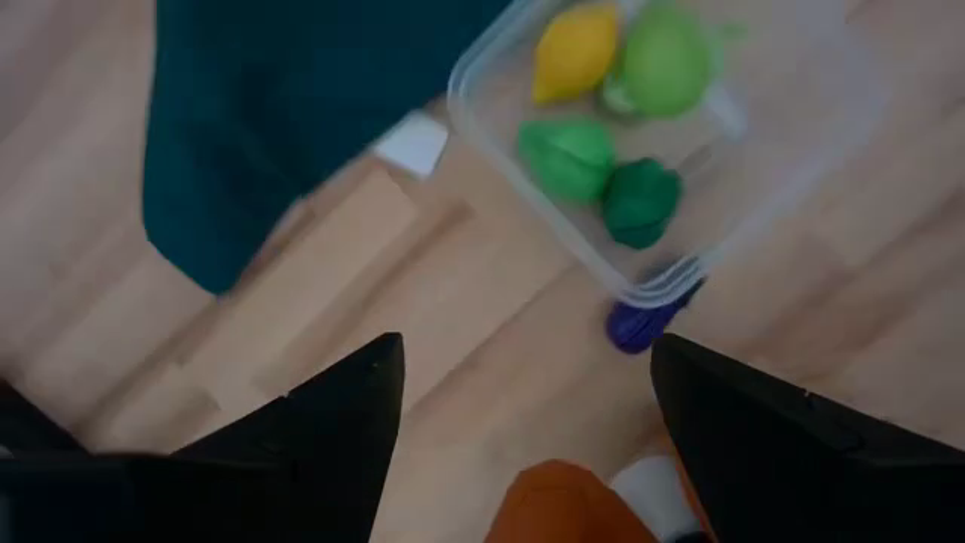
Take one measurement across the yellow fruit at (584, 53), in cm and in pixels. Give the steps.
Physical size ≈ 4.6 cm
Endpoints: (534, 53), (615, 53)
Size in the image = 615 − 534 = 81 px
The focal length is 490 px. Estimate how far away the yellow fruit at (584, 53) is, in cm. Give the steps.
Distance = focal length × physical size / size in the image = 490 × 4.6 / 81 = 27.8 cm
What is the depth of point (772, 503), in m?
0.07
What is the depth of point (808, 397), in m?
0.07
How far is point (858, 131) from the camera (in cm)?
31.4
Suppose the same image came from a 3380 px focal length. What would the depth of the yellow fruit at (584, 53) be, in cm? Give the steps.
Distance = focal length × physical size / size in the image = 3380 × 4.6 / 81 = 192.0 cm
